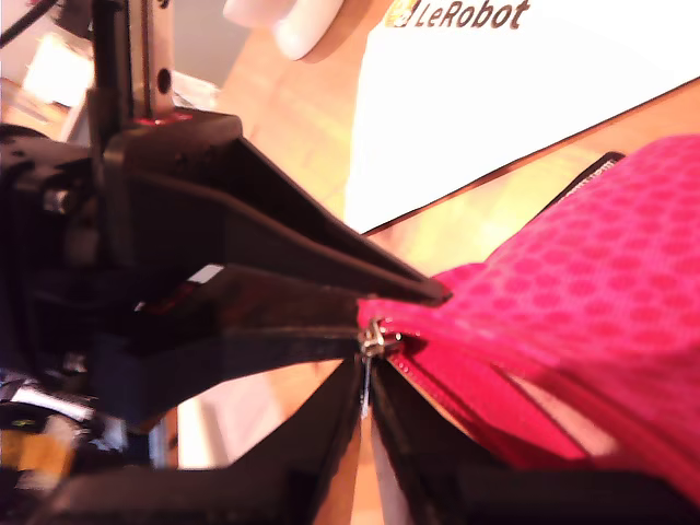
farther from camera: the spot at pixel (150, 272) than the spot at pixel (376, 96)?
No
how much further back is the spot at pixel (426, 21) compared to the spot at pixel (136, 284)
0.229 m
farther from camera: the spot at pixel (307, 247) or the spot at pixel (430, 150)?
The spot at pixel (430, 150)
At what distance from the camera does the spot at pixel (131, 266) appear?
0.118 m
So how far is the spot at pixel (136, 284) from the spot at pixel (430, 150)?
0.210 m
